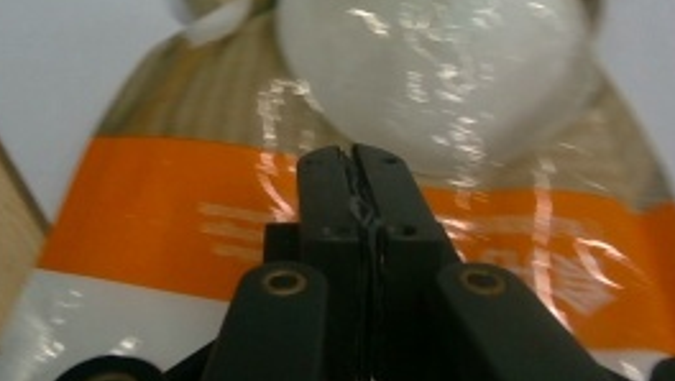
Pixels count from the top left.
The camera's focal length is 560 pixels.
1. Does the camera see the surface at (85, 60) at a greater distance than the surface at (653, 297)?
yes
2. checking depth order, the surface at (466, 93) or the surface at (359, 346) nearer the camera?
the surface at (359, 346)
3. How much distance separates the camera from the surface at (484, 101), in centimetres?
14.6 centimetres
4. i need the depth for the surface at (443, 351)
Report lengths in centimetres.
7.0 centimetres
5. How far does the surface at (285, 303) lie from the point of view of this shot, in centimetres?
6.8 centimetres
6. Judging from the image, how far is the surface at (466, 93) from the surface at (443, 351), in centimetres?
9.1 centimetres
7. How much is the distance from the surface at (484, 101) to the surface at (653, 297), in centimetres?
5.9 centimetres
